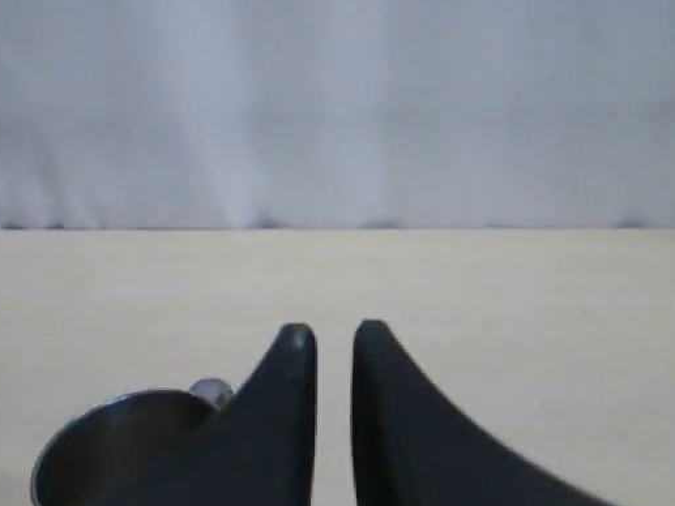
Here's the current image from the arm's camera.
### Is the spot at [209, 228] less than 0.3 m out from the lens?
nope

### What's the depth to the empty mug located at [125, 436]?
~0.334 m

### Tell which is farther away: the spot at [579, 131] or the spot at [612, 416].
the spot at [579, 131]

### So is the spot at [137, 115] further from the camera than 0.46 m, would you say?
yep

